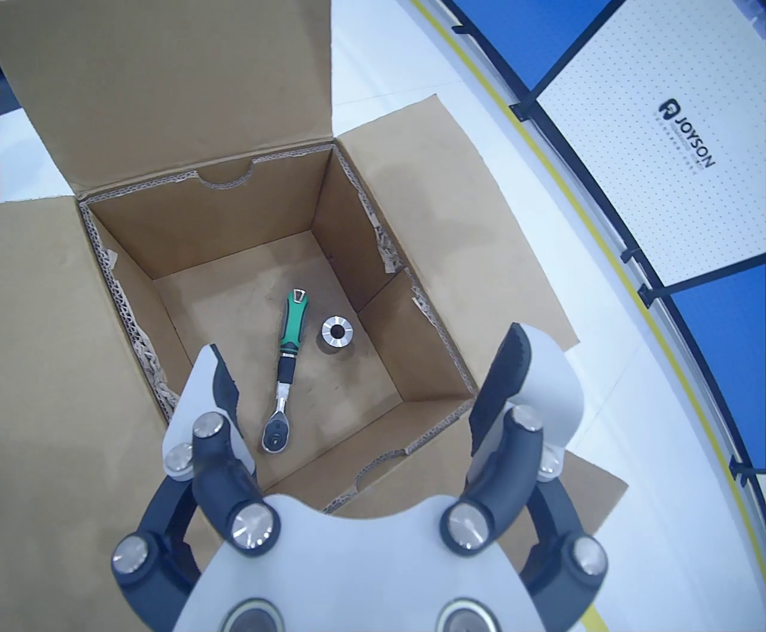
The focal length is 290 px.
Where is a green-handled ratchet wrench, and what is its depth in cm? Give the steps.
Location: (286, 371)
Opposite edges: (272, 453), (302, 289)
Size in the image = sqrt((302 - 272)**2 + (453 - 289)**2) = 167 px
Real size ~ 19.4 cm
Distance = focal length * real size / size in the image = 290 * 19.4 / 167 = 33.7 cm
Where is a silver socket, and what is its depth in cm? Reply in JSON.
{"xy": [337, 333], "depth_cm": 36.2}
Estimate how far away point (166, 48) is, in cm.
18.0
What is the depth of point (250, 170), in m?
0.27
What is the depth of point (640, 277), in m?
1.83
